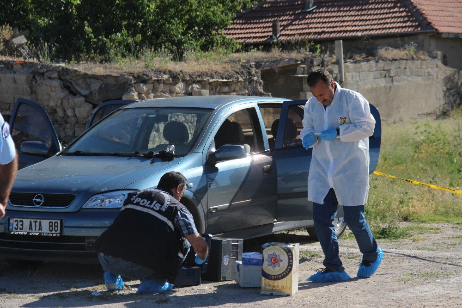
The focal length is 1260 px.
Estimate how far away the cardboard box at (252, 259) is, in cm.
1041.4
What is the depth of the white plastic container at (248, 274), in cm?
1041.4
